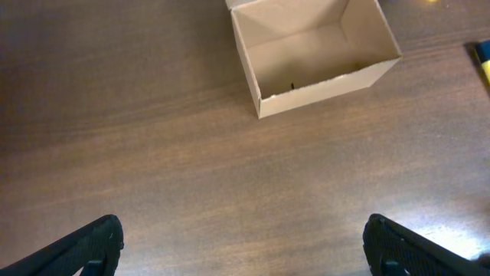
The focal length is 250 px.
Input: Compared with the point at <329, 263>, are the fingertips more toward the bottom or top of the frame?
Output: The fingertips are closer to the top edge than the point at <329, 263>.
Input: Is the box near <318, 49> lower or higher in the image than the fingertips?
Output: The box near <318, 49> is higher in the image.
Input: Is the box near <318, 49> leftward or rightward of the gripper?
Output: I'd say right.
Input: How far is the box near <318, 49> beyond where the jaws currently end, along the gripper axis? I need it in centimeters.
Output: Estimated 38.5 centimeters.
